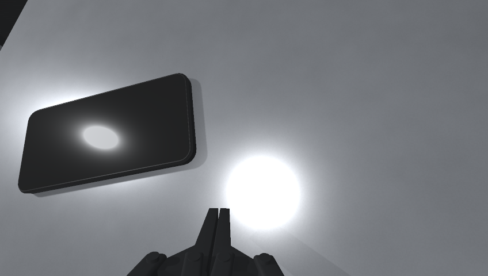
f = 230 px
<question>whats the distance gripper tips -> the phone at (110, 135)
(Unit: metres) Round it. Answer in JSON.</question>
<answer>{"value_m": 0.11}</answer>
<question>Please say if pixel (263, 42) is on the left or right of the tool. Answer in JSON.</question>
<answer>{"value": "right"}</answer>
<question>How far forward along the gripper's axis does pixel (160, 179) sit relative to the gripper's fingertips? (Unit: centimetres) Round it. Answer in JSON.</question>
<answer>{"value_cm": 4}</answer>
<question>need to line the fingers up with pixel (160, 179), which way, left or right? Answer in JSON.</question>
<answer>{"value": "left"}</answer>
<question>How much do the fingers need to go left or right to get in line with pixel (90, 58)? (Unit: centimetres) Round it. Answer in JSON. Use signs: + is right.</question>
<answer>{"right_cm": -12}</answer>
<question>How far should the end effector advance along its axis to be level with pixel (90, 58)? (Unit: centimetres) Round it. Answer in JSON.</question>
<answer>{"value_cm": 11}</answer>
